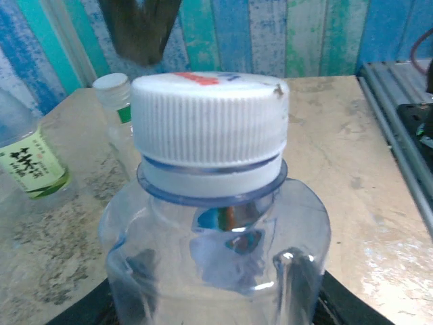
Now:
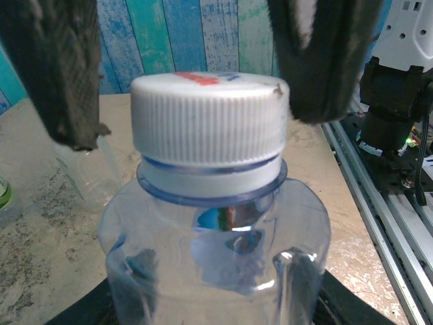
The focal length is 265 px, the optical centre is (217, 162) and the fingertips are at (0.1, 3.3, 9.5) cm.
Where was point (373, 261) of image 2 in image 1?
out of view
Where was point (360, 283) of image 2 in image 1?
[419, 289]
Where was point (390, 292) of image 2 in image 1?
out of view
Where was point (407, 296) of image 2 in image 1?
out of view
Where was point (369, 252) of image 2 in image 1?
[431, 257]
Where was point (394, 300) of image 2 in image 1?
out of view
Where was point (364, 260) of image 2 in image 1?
[425, 265]
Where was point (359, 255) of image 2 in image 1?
[419, 259]
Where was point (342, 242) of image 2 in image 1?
[398, 243]
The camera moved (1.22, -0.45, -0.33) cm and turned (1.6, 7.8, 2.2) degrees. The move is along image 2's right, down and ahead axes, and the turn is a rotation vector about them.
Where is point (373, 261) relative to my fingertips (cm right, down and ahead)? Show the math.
In image 1: out of view, so can't triangulate
Depth by eye ≈ 28.2 cm
Right of the camera ≈ 16.8 cm
Down from the camera ≈ 10.6 cm
Offset = (right, down, depth) - fingertips = (16.8, 10.6, 28.2) - (0.1, 3.3, 9.5) = (16.7, 7.3, 18.7) cm
Between the fingers? no
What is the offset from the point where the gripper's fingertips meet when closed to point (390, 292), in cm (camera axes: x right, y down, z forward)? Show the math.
In image 1: out of view, so can't triangulate
Depth by eye ≈ 25.6 cm
Right of the camera ≈ 17.0 cm
Down from the camera ≈ 12.7 cm
Offset = (right, down, depth) - fingertips = (17.0, 12.7, 25.6) - (0.1, 3.3, 9.5) = (16.9, 9.4, 16.1) cm
Between the fingers? no
